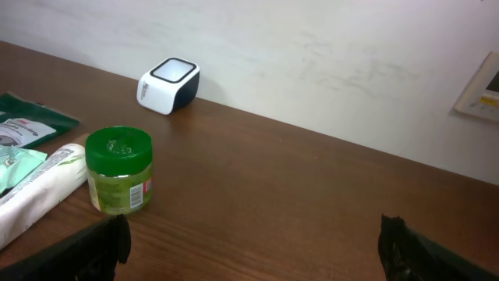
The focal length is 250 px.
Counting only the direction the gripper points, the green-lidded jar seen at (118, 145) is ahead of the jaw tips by 17 centimeters.
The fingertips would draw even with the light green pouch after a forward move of 16 centimeters.
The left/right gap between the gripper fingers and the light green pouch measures 25 centimeters left.
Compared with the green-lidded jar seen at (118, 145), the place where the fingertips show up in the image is lower.
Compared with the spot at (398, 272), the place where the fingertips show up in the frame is higher.
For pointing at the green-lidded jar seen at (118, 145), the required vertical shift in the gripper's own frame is down.
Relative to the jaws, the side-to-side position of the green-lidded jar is 14 centimeters left.
